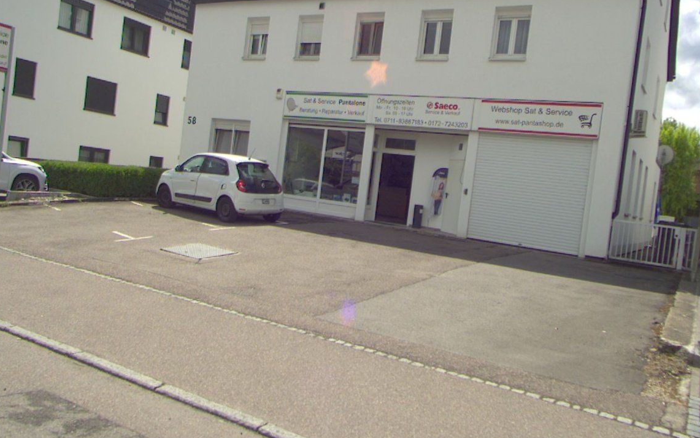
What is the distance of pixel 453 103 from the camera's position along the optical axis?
53.6 ft

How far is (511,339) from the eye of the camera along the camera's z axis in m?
6.75

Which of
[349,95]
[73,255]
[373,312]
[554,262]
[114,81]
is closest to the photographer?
[373,312]

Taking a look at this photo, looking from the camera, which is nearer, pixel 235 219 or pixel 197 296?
pixel 197 296

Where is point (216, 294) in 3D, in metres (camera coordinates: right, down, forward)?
(-1.68, 0.91, 7.63)

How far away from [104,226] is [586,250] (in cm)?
1102

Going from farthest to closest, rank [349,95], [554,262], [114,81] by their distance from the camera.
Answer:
[114,81] → [349,95] → [554,262]

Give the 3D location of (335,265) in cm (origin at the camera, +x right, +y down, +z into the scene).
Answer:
(-26, 76, 1031)

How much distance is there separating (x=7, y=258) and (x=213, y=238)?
396cm

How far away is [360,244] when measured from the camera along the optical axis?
12931 millimetres

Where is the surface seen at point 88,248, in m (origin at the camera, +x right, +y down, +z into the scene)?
(-4.34, 0.47, 9.95)

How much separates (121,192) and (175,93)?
1339cm

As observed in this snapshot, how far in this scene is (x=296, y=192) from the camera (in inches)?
769

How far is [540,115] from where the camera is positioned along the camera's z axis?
1522cm

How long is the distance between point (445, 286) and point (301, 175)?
11722 mm

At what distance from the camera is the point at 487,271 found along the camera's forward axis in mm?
11014

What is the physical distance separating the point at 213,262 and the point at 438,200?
9.09 metres

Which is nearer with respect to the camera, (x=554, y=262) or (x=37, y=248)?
(x=37, y=248)

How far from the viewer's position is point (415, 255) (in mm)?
12138

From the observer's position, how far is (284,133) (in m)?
19.3

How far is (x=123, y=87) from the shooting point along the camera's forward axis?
26.0 meters

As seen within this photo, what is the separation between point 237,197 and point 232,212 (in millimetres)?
373

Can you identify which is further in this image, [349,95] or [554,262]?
[349,95]
